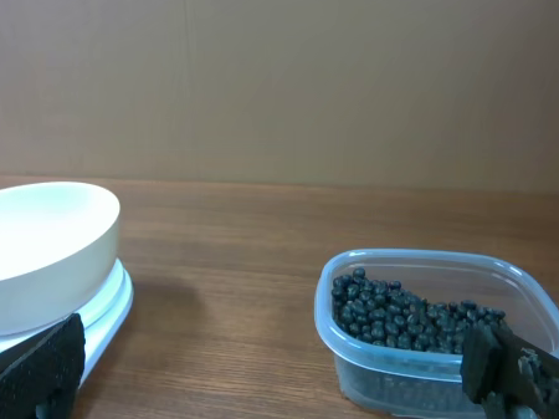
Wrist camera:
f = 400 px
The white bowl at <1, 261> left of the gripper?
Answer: yes
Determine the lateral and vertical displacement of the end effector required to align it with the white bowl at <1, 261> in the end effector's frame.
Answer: 259 millimetres left, 139 millimetres down
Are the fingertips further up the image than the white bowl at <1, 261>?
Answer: no
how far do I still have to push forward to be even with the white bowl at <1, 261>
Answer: 236 millimetres
